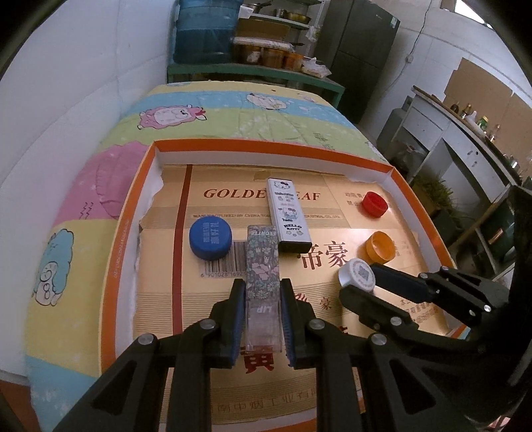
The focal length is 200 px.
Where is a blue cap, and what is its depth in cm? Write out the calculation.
Pixel: (210, 239)
Edge pixels: (207, 215), (213, 260)
Size in the image = sqrt((213 - 207)^2 + (260 - 215)^2) = 45 px
True size: about 3.1 cm
Distance from the camera = focal length * true size / size in the image = 200 * 3.1 / 45 = 13.8 cm
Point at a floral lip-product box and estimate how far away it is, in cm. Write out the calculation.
Pixel: (262, 266)
Edge pixels: (246, 289), (280, 288)
Size in the image = sqrt((280 - 246)^2 + (289 - 288)^2) = 34 px
True size: about 1.9 cm
Distance from the camera = focal length * true size / size in the image = 200 * 1.9 / 34 = 11.2 cm
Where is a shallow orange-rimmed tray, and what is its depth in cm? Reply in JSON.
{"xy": [113, 253], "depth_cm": 9.5}
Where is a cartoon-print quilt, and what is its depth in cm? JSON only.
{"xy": [232, 113], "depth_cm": 29.9}
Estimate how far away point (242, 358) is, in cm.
10.4
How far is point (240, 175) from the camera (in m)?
0.196
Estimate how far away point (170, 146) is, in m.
0.171
